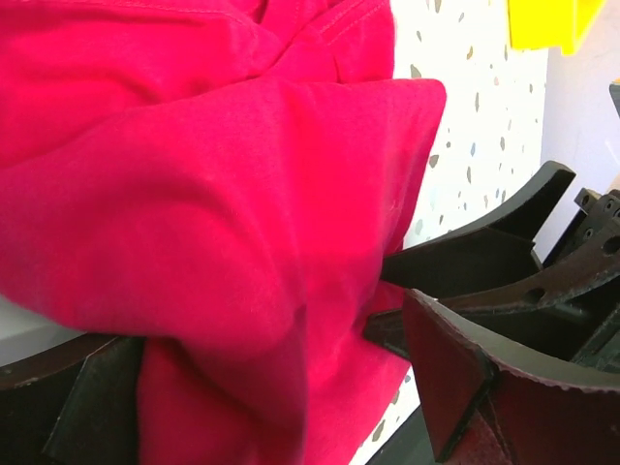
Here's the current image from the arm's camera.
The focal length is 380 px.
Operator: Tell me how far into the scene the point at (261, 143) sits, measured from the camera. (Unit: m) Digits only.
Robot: 0.119
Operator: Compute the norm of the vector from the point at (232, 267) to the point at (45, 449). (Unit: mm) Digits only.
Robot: 54
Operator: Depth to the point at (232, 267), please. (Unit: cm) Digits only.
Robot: 10.4
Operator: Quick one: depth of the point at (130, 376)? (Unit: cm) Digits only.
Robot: 9.9
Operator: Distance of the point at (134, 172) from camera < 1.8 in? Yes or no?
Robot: no
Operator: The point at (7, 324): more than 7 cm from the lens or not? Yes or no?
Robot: yes
